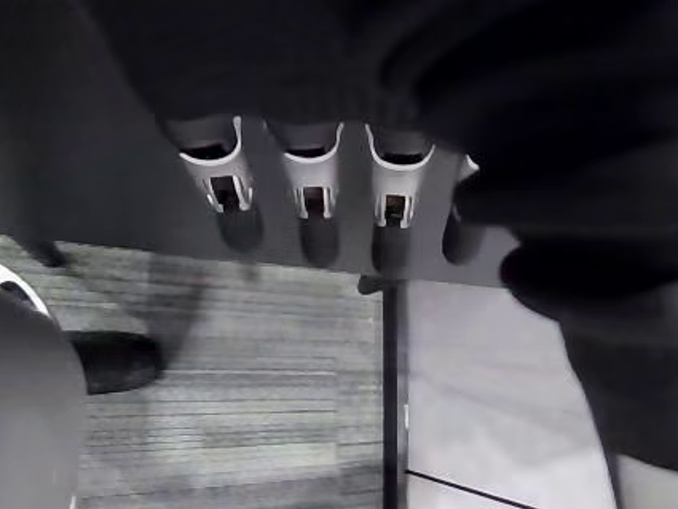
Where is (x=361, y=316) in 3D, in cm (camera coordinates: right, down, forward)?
(3.3, 9.3, 70.1)

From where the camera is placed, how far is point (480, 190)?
0.215ft

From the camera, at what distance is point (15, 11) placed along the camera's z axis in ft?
0.478

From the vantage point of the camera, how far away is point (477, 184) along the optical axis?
0.216 feet

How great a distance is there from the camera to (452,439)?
55.0 centimetres

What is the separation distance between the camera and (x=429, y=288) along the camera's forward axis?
2.072 feet

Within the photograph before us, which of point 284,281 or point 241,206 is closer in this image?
point 241,206

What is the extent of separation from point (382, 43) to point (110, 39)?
4.6cm

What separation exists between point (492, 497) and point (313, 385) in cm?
27.7

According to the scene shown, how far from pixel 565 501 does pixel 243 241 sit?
0.390 meters

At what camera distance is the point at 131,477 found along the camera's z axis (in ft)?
1.798

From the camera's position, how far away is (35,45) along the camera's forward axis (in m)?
0.157

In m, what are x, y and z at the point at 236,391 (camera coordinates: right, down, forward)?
(-0.131, 0.178, 0.614)

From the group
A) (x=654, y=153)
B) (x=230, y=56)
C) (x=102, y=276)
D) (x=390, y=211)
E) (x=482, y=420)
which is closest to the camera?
(x=654, y=153)

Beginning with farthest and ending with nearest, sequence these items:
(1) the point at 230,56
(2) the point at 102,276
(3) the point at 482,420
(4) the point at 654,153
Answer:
(2) the point at 102,276 > (3) the point at 482,420 > (1) the point at 230,56 > (4) the point at 654,153

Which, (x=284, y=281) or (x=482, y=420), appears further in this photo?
(x=284, y=281)

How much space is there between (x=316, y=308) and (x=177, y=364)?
0.640 feet

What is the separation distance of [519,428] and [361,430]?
0.277 metres

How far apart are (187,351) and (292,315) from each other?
0.143m

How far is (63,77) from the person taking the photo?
0.551ft

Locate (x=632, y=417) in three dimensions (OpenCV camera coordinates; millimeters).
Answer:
(38, 21, 58)

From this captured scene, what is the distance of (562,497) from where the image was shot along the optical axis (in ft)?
1.278
